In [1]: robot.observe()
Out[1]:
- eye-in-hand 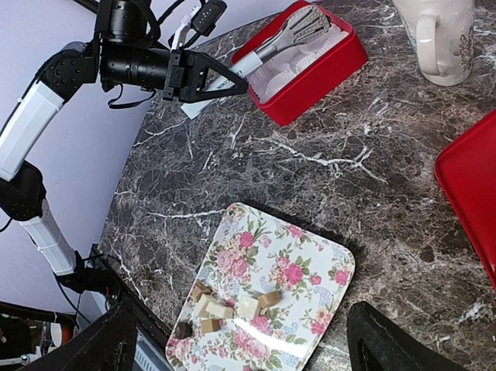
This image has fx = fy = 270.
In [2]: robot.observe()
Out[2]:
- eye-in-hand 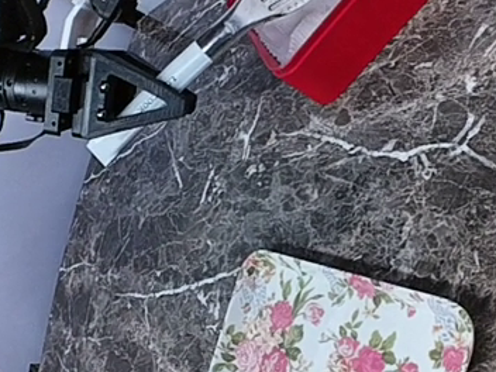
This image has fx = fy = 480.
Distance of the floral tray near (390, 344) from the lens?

The depth is 11.1 inches.

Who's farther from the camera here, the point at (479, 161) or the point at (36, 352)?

The point at (36, 352) is deeper.

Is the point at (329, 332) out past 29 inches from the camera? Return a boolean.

False

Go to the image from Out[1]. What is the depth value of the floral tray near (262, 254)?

The camera is 13.5 inches from the floral tray near (262, 254).

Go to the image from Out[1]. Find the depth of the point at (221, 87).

Around 13.1 inches.

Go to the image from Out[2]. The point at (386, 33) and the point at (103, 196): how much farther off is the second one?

The point at (103, 196) is 14.8 inches farther back.

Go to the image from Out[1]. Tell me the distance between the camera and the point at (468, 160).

Estimated at 8.1 inches.

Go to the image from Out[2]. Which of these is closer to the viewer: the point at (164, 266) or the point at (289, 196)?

The point at (289, 196) is the nearer one.

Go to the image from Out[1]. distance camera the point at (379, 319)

That's 2.9 inches.

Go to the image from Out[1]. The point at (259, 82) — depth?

16.9 inches or so.

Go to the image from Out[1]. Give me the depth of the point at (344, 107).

Approximately 13.3 inches.

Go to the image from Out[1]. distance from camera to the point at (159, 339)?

Maybe 16.6 inches.

